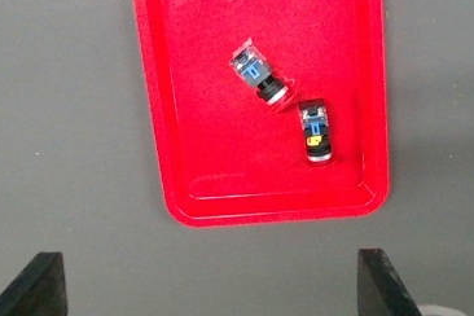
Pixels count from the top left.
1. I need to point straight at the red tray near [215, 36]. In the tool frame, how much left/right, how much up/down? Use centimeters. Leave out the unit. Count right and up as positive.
(-2.4, 9.1)
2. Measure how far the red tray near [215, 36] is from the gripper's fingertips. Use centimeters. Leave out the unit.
43.3
